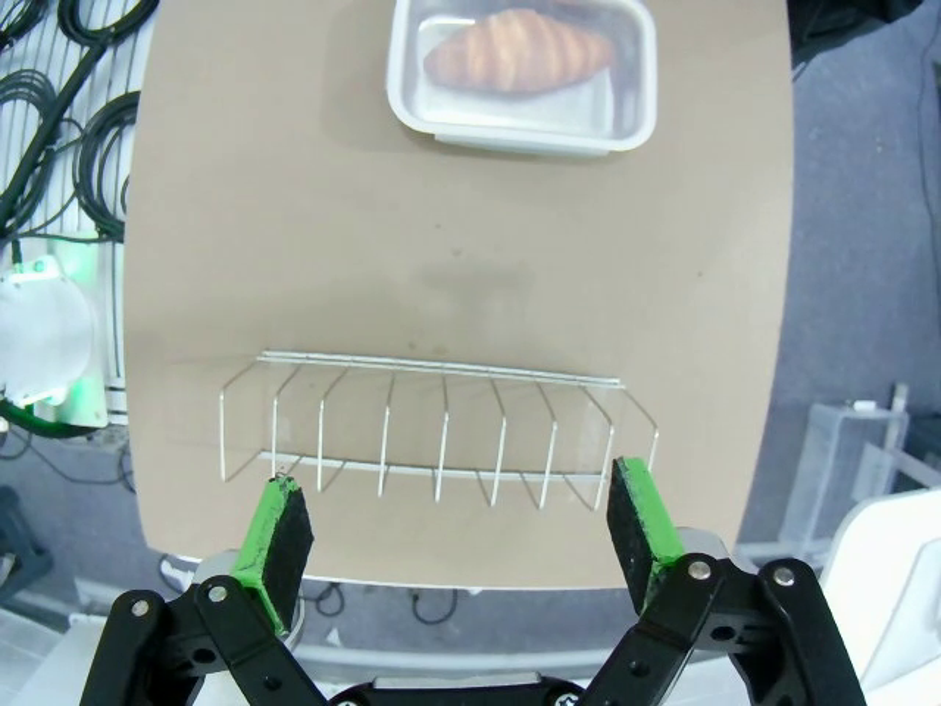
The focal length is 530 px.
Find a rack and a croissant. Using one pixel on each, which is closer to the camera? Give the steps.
Rack: at (488, 425), depth ≈ 43.8 cm
Croissant: at (518, 50), depth ≈ 34.0 cm
Compare the depths: 34.0 < 43.8
Closer to the camera: croissant
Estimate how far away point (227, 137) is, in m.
0.40
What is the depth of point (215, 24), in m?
0.38
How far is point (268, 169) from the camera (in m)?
0.40
